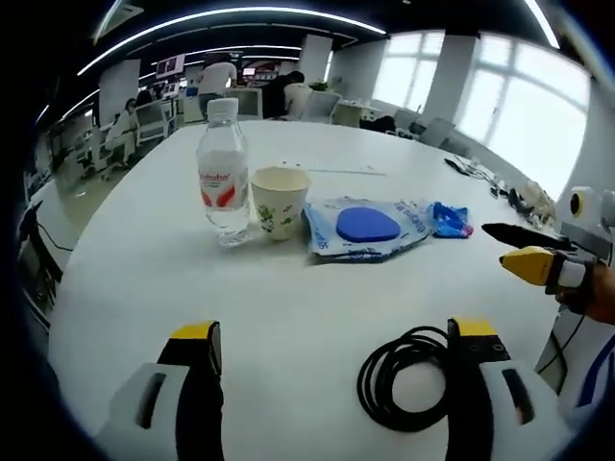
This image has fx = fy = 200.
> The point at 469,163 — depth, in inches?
44.9in
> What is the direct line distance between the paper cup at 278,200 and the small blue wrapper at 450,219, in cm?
35.9cm
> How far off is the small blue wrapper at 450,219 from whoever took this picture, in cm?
38.2cm
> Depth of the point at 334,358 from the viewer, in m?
0.166m
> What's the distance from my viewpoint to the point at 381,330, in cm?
19.4cm
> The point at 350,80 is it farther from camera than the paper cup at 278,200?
yes
